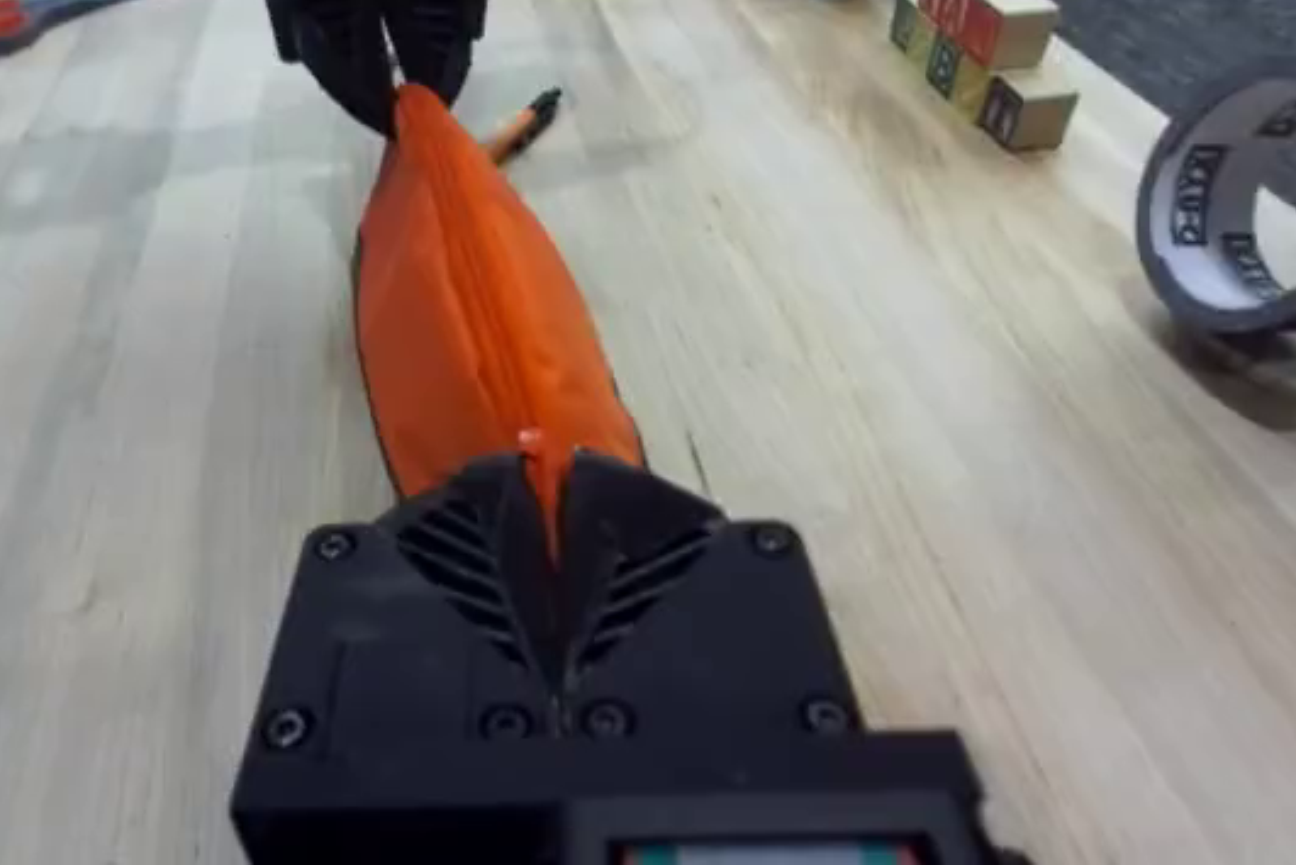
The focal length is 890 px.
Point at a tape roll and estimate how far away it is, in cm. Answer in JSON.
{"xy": [1221, 291], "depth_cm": 33.7}
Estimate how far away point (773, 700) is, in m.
0.114
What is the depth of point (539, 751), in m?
0.102
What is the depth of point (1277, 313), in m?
0.302
